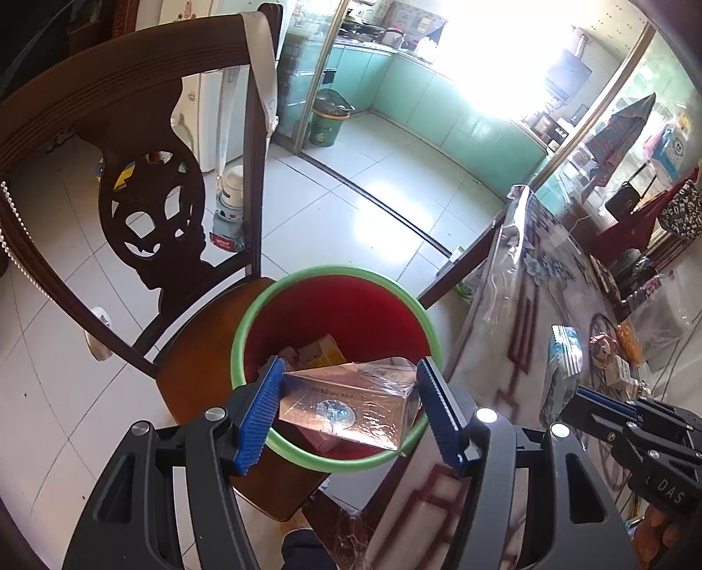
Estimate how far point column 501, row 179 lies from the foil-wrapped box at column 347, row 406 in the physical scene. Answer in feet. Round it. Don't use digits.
nine feet
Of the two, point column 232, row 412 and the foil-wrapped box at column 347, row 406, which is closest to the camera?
point column 232, row 412
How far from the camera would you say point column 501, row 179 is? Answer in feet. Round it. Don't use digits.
seven feet
